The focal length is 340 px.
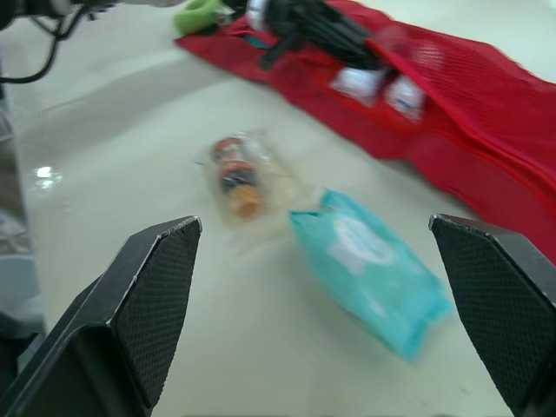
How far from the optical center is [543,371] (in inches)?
2.39

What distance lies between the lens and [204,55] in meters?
0.367

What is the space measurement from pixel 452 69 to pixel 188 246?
29.3 centimetres

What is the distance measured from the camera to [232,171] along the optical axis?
247 mm

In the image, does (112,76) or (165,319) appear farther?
(112,76)

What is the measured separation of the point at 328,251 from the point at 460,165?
120 mm

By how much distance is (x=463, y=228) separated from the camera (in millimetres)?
84

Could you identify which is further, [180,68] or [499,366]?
[180,68]

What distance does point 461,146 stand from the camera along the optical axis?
236 millimetres

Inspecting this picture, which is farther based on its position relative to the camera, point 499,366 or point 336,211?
point 336,211

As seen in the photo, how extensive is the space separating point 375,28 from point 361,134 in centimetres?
11.1

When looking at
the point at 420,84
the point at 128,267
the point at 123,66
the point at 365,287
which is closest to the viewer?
the point at 128,267

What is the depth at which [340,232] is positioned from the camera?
190mm

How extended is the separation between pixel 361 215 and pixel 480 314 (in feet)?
0.413

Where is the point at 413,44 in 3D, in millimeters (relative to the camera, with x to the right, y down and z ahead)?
(120, -146, 299)

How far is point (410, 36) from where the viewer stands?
0.997 feet

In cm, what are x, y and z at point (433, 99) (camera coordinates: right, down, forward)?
(11.8, -8.4, 25.7)

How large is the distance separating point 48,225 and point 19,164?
0.087m

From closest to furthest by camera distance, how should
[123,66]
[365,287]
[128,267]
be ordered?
[128,267], [365,287], [123,66]

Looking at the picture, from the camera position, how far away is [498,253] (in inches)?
2.74

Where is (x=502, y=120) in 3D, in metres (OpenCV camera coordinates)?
(0.169, -0.067, 0.254)

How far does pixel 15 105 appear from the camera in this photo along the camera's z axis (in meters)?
0.344

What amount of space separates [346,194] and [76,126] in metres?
0.257
